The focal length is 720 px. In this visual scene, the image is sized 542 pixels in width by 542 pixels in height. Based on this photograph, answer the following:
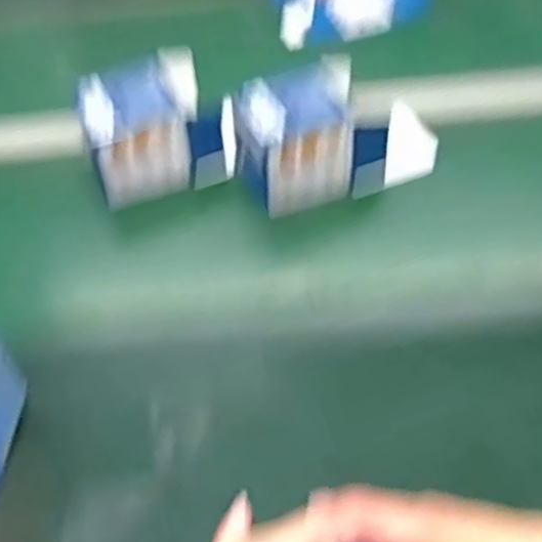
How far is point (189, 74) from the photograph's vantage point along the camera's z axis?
709mm

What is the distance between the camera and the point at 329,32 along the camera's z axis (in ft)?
2.85

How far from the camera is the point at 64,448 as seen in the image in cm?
50.3

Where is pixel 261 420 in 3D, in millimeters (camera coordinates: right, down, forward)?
(-7, 109, 531)

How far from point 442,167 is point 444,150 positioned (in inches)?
0.68

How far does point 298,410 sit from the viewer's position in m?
0.54

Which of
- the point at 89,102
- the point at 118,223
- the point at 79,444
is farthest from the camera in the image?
the point at 118,223

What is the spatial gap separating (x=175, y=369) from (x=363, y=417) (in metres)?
0.14

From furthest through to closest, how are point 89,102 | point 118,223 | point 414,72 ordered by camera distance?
point 414,72 > point 118,223 > point 89,102

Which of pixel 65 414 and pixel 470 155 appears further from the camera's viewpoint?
pixel 470 155

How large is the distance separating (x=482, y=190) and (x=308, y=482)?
1.179ft

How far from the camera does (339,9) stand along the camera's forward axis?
0.88 m

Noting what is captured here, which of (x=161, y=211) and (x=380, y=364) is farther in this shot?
(x=161, y=211)

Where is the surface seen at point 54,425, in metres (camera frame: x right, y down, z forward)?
(-0.155, 0.111, 0.513)

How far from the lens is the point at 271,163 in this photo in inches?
24.75

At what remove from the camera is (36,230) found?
1023mm

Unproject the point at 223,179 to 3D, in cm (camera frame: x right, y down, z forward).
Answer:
(-4.7, -9.1, 71.3)

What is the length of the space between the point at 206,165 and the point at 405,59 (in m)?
0.38

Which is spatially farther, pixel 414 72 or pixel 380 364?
pixel 414 72

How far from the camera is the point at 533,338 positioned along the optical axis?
567mm

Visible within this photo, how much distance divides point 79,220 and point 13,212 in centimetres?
12.0

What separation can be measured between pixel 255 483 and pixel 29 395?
0.18m

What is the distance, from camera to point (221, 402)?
53.3 cm
